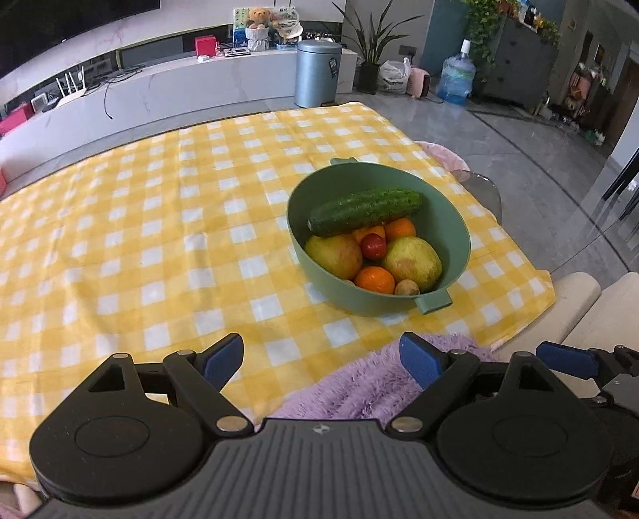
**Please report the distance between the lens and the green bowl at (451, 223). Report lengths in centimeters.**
Roughly 34.4 cm.

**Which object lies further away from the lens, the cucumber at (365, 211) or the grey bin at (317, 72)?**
The grey bin.

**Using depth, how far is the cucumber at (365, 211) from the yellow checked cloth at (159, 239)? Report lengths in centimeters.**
Roughly 25.8 cm.

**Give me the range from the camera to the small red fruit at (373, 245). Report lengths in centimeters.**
Roughly 34.5 cm.

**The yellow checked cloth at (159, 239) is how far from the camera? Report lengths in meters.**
Roughly 0.345 m.

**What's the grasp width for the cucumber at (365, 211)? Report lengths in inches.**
Roughly 1.6 in.

